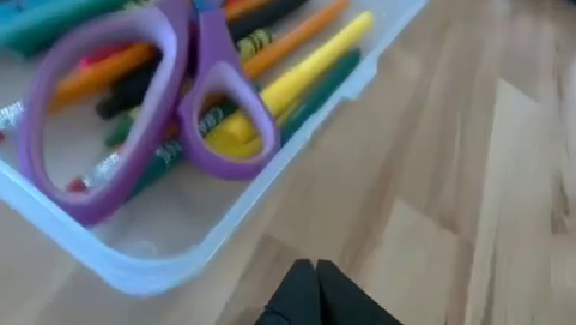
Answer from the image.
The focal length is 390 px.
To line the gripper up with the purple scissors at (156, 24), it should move 6cm to the left and 7cm up.
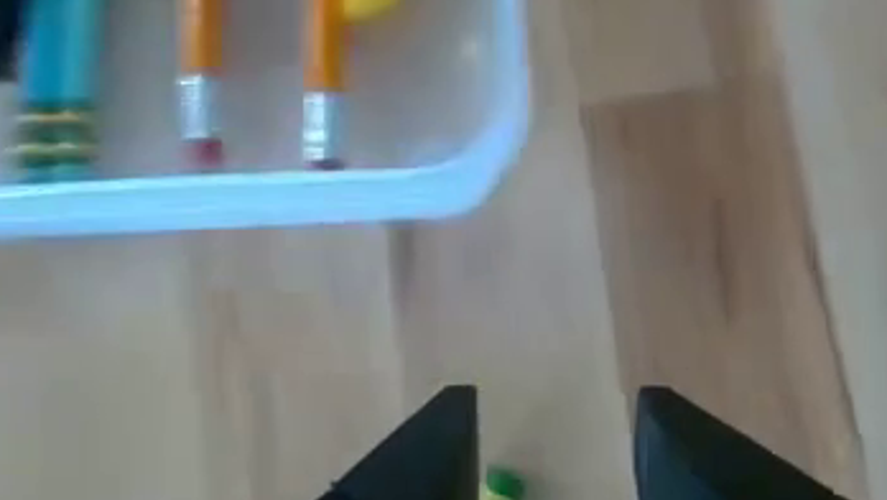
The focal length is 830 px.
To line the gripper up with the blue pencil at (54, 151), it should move 10cm to the left and 2cm up.
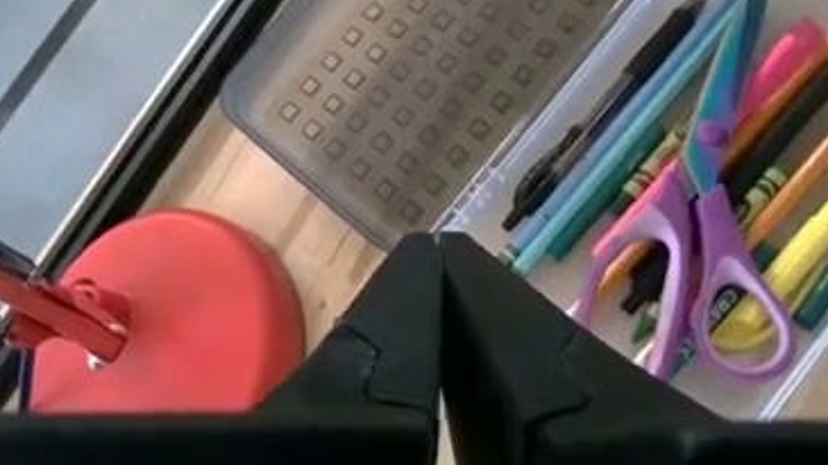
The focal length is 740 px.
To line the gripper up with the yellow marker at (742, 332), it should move 13cm to the right and 11cm down.
